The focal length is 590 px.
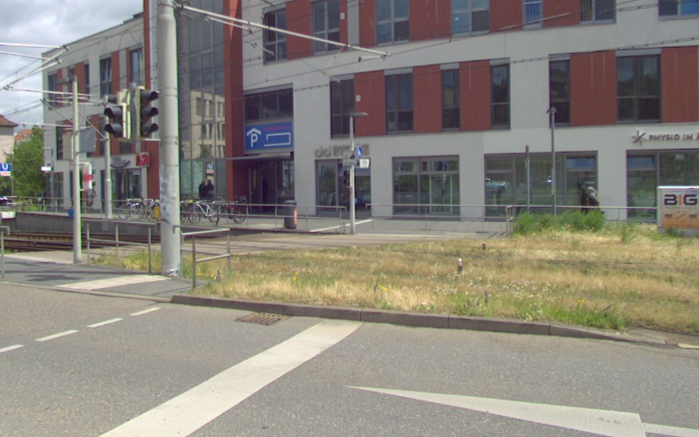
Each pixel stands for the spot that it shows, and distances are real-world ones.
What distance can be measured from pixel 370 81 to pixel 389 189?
16.0ft

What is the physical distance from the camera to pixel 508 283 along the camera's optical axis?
9826 mm

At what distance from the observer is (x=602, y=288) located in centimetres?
908

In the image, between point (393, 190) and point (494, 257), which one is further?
point (393, 190)

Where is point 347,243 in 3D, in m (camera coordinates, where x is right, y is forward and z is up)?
(-0.11, 17.21, -0.70)

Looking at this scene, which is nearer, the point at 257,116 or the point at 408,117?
the point at 408,117

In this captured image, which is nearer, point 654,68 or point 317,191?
point 654,68

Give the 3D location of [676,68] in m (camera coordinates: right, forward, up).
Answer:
(12.62, 24.23, 5.70)

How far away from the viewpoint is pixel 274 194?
37051 millimetres

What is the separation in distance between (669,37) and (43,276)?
24.0 m

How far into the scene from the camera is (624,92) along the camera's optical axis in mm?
24645

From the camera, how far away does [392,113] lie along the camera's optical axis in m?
26.9

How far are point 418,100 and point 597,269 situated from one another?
54.4 feet

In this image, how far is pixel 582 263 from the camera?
11767 mm

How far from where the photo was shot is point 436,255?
43.9 ft

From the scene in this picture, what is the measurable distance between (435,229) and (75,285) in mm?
15404

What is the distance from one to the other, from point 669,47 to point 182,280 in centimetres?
2219

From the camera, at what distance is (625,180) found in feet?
80.9

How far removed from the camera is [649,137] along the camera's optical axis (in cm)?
2446

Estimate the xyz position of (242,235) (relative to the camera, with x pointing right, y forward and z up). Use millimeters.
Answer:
(-4152, 22527, -636)

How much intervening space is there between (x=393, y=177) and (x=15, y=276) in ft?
61.6

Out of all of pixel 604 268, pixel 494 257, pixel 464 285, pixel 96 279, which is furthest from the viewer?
pixel 494 257

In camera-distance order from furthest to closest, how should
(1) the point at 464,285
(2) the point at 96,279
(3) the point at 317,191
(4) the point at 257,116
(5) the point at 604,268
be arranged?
(4) the point at 257,116 → (3) the point at 317,191 → (5) the point at 604,268 → (2) the point at 96,279 → (1) the point at 464,285
